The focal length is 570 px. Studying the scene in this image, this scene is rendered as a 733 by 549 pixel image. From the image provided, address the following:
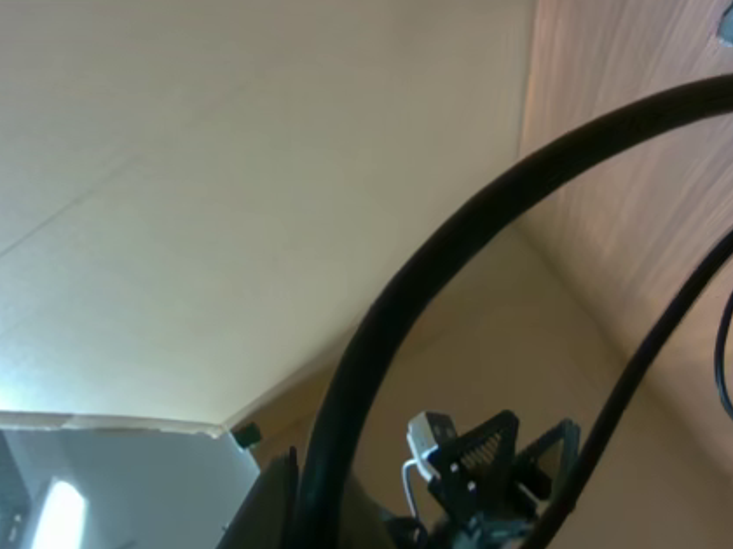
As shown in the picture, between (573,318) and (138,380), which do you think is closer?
(138,380)

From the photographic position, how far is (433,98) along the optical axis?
1.990 feet

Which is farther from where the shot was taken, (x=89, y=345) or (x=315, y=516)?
(x=89, y=345)

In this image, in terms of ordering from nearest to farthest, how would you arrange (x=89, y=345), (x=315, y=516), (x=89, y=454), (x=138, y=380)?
(x=315, y=516) → (x=89, y=345) → (x=138, y=380) → (x=89, y=454)

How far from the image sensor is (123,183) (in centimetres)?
43.9

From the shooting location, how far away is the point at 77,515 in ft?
6.96

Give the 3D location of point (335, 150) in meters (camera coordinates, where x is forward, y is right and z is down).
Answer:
(0.581, -0.033, -0.127)

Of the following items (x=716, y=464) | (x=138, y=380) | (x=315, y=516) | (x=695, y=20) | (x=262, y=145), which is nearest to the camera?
(x=315, y=516)

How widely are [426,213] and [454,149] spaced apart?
0.15 metres

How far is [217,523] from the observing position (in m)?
2.53

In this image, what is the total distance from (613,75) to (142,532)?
9.049 ft

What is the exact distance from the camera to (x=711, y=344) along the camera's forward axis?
72.6 cm

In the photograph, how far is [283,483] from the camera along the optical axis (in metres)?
0.08

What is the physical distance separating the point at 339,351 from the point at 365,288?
28.8cm

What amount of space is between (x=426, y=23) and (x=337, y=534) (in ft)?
1.63

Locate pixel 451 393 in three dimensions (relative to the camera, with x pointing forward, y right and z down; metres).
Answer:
(1.133, 0.163, 0.233)

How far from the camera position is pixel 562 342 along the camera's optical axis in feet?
3.64

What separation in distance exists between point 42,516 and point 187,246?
6.601ft

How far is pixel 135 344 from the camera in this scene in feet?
2.23

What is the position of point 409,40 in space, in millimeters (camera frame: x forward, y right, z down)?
(502, 36, -205)

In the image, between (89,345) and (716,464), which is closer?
(89,345)

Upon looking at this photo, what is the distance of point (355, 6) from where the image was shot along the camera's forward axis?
0.43 meters

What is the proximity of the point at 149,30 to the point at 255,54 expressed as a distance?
8.7cm
